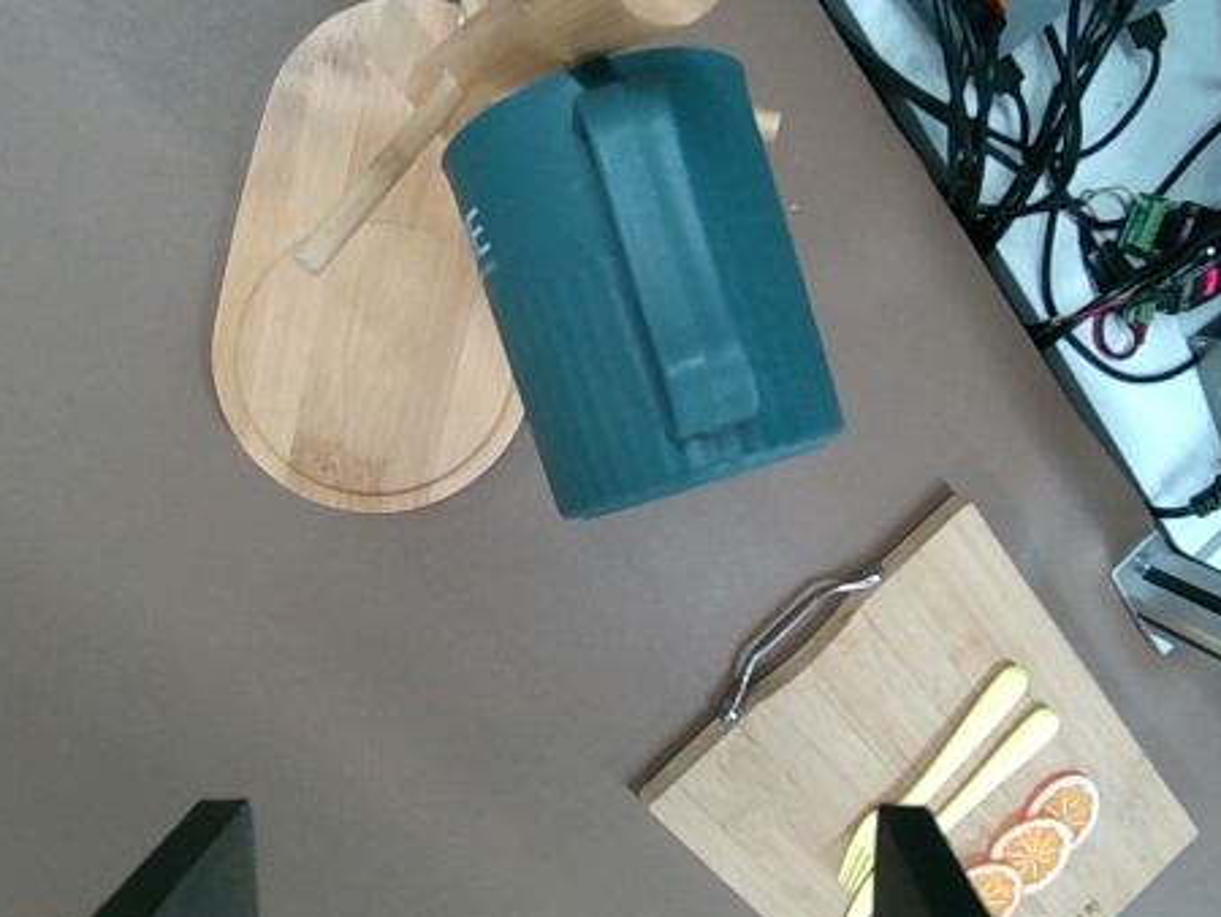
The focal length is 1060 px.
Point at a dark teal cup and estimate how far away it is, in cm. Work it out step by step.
Pixel: (617, 196)
Opposite edges: (578, 70), (707, 482)
Apparent span = sqrt((707 - 578)^2 + (482 - 70)^2) = 432 px
Real span: about 9.3 cm
Distance = focal length * real span / apparent span = 1060 * 9.3 / 432 = 22.8 cm
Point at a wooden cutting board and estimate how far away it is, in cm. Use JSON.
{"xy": [769, 793], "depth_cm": 57.2}
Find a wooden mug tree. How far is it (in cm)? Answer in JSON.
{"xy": [359, 367], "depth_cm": 45.3}
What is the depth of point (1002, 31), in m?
0.47
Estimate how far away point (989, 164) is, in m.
0.54
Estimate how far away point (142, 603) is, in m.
0.46
